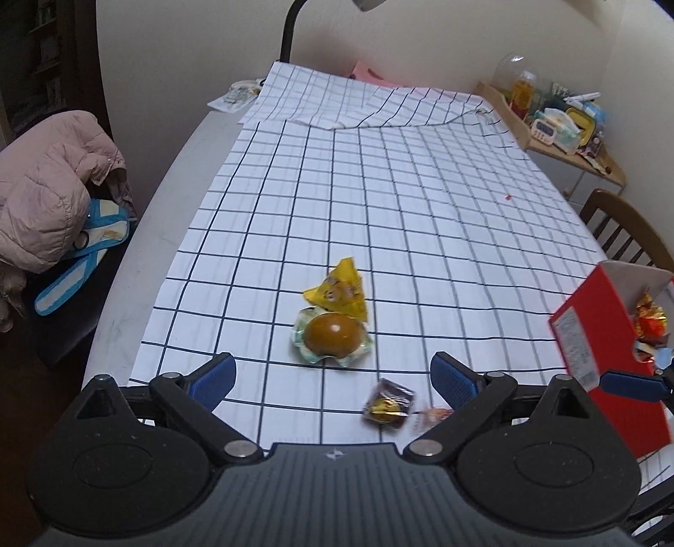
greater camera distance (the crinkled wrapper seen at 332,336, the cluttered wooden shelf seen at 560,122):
the cluttered wooden shelf
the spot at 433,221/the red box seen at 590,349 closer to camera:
the red box seen at 590,349
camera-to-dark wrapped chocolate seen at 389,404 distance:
222 millimeters
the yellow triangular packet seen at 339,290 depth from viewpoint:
279 millimeters
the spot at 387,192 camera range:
442 millimeters
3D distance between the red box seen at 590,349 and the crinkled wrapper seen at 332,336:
278 millimeters
